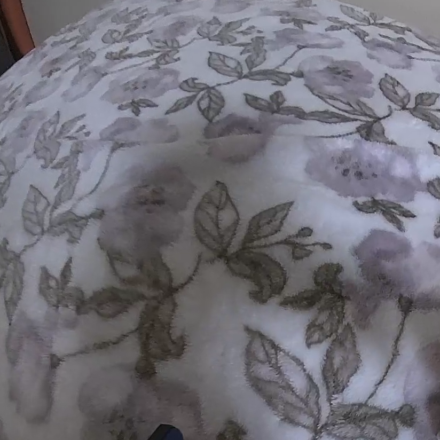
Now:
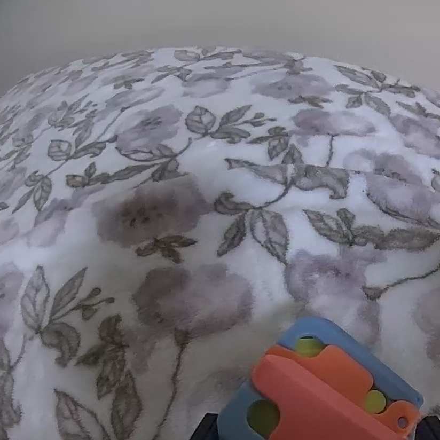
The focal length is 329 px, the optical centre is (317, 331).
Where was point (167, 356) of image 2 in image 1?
[392, 319]
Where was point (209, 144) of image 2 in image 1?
[411, 120]
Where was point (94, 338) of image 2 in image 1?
[308, 281]
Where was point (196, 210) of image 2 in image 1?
[412, 184]
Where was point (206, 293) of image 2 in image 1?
[429, 269]
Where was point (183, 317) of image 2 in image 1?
[409, 285]
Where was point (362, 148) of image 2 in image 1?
out of view
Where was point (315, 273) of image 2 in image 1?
out of view
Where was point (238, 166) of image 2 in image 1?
out of view
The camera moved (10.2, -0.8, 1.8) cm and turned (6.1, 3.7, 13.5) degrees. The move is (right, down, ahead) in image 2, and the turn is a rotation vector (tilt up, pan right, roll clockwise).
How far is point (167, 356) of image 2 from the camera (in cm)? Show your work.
Same point in image 1: (392, 319)
Lens distortion: too large to triangulate
Depth ≈ 15.1 cm
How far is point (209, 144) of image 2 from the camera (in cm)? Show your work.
Same point in image 1: (411, 120)
Lens distortion: too large to triangulate
Depth ≈ 20.7 cm
